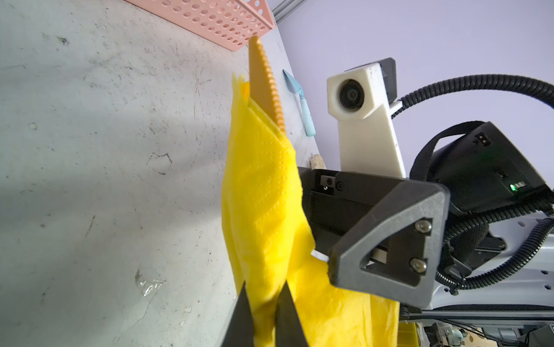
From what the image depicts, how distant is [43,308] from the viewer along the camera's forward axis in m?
0.108

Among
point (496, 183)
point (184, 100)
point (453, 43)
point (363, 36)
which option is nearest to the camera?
point (496, 183)

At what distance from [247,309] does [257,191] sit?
0.127 ft

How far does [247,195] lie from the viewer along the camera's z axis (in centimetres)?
7.7

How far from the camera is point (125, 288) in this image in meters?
0.143

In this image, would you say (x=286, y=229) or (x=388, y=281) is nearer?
(x=286, y=229)

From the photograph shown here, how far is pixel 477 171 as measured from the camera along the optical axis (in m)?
0.172

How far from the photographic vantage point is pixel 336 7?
67.3cm

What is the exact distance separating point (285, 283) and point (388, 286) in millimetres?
63

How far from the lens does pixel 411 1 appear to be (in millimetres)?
591

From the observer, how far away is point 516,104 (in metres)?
0.543

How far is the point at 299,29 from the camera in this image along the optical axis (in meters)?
0.729

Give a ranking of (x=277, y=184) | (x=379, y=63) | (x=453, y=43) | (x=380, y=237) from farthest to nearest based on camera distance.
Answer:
(x=453, y=43), (x=379, y=63), (x=380, y=237), (x=277, y=184)

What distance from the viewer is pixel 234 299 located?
22.2 cm

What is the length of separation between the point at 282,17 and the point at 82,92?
76.5 cm

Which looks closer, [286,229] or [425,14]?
[286,229]

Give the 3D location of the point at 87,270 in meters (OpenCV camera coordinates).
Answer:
(-0.121, 0.058, 0.128)

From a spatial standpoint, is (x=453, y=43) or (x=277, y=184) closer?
(x=277, y=184)

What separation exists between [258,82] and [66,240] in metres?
0.149

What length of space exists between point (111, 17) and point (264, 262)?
0.255m

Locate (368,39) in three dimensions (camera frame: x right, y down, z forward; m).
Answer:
(0.276, -0.378, 0.649)

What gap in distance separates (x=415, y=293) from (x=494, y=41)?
712 mm

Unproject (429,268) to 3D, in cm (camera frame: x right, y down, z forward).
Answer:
(8.5, 5.0, 12.4)
